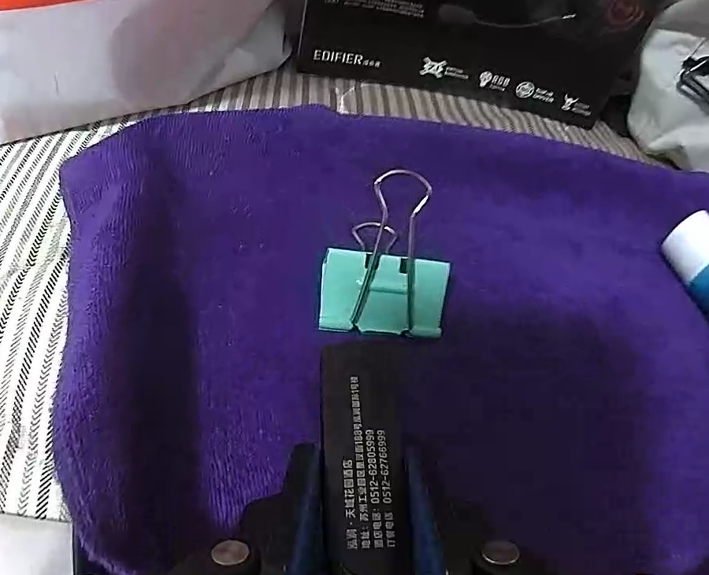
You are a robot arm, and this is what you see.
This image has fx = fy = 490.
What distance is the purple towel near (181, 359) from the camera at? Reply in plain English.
Estimated at 141 millimeters.

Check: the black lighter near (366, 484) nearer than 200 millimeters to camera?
yep

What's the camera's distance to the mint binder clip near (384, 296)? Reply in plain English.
I'd say 158 millimeters.

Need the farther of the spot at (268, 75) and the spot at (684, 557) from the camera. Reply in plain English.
My answer is the spot at (268, 75).

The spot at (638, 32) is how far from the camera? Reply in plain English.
Around 239 millimeters.

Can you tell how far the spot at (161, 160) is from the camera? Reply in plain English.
The spot at (161, 160) sits about 161 millimeters away.

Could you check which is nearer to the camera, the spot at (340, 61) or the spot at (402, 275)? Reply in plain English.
That's the spot at (402, 275).

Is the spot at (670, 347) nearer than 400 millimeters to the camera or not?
yep

